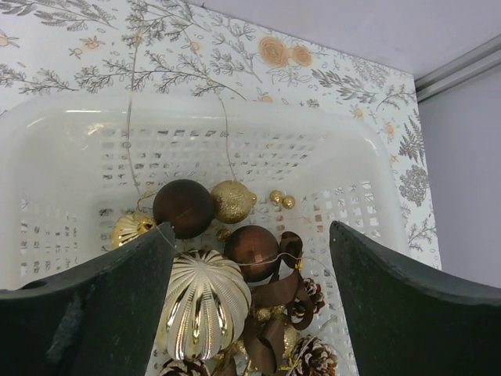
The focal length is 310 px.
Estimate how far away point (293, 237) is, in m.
0.272
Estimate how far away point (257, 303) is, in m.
0.237
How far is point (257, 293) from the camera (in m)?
0.238
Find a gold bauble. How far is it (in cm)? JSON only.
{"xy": [232, 197], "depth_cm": 25.6}
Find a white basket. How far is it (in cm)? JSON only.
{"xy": [68, 186], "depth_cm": 19.7}
